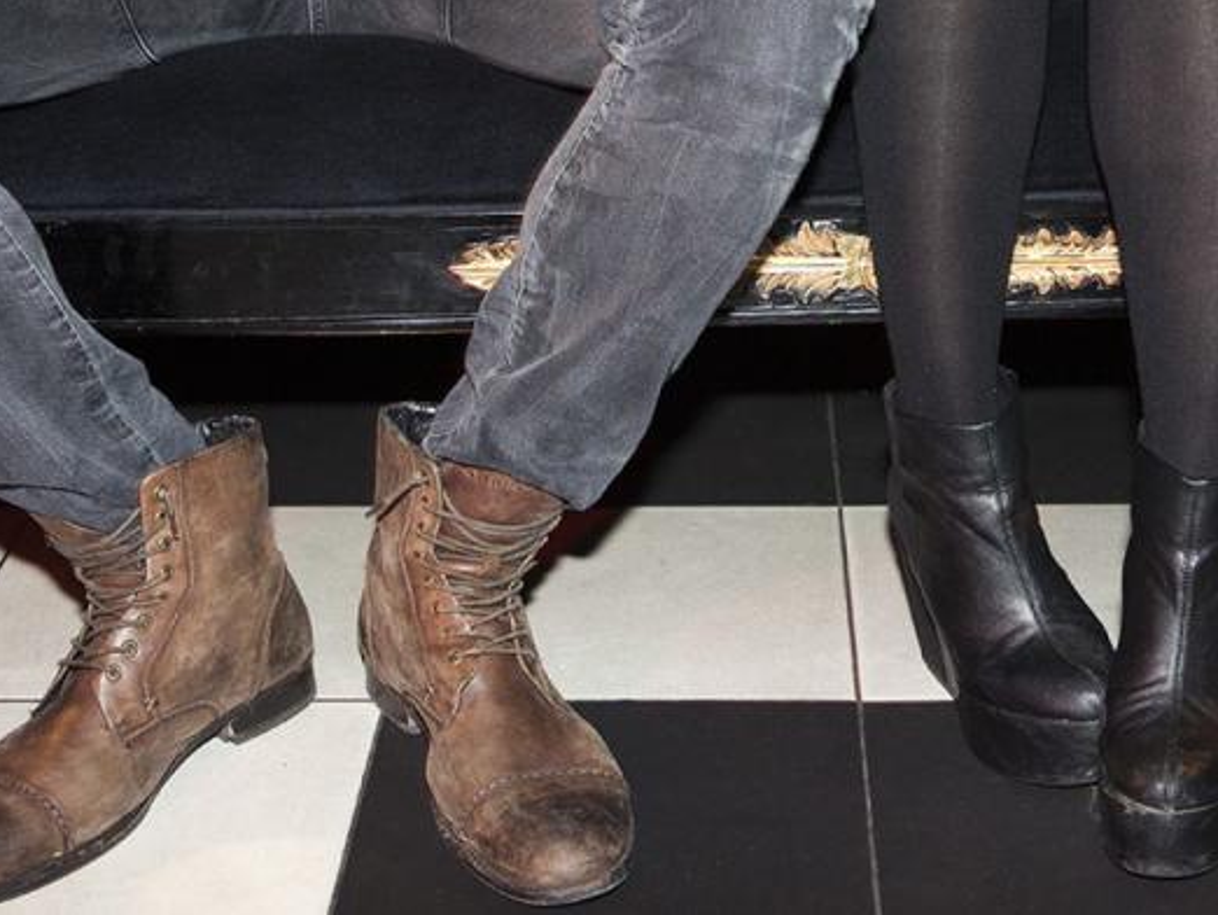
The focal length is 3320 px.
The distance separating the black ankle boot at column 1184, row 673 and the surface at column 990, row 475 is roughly 13 centimeters.
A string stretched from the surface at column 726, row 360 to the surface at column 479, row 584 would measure 57 centimeters.
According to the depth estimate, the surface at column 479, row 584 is 160 centimeters from the camera.
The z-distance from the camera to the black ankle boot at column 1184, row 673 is 153 centimeters.
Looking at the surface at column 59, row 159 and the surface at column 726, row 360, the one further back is the surface at column 726, row 360.
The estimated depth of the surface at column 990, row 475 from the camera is 159 centimeters.
